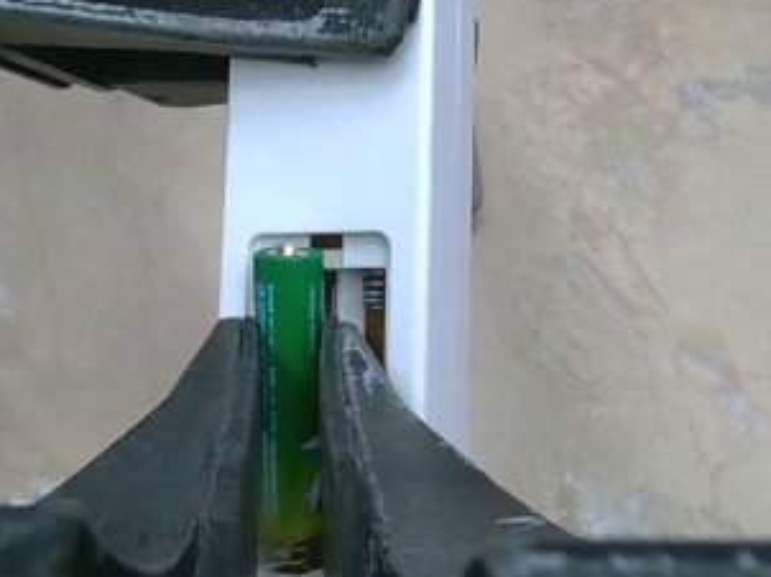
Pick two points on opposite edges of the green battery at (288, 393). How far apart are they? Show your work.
True size ≈ 4.1 cm
Edges: (288, 246), (288, 545)
Apparent size = 545 − 246 = 299 px
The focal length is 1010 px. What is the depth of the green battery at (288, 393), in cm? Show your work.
Depth = focal length × true size ÷ apparent size = 1010 × 4.1 ÷ 299 = 13.8 cm
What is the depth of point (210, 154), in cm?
49.2
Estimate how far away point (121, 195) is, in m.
0.483
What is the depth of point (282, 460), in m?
0.137
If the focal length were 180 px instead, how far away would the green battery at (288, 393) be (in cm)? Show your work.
Depth = focal length × true size ÷ apparent size = 180 × 4.1 ÷ 299 = 2.5 cm
